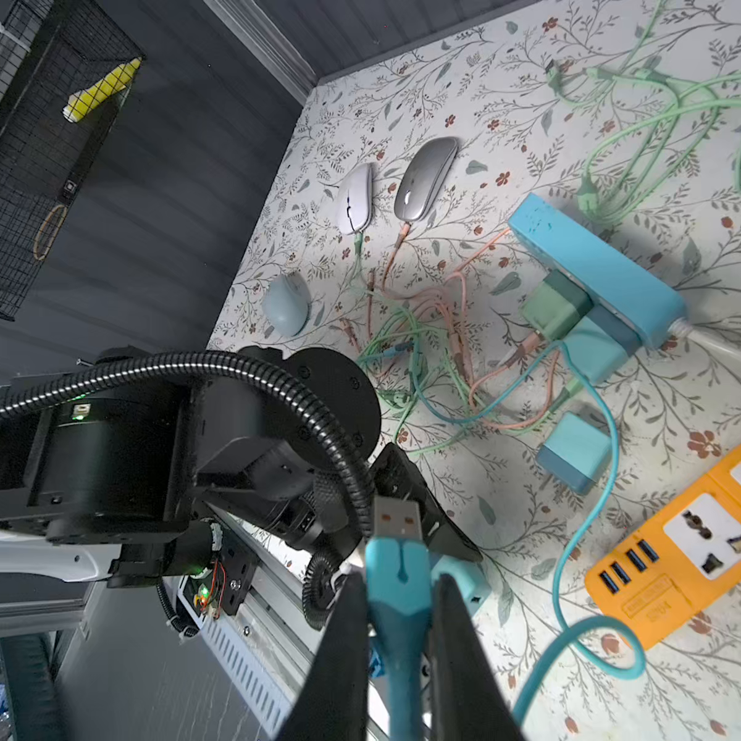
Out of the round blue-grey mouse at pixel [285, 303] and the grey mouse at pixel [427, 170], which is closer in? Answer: The grey mouse
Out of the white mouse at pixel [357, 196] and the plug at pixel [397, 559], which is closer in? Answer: The plug
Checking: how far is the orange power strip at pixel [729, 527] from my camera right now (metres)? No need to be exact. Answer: Around 0.24 m
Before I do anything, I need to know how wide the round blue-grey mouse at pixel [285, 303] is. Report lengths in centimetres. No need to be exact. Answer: Around 7 cm
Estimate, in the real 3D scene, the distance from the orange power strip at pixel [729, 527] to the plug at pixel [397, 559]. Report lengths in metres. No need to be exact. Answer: Around 0.24 m
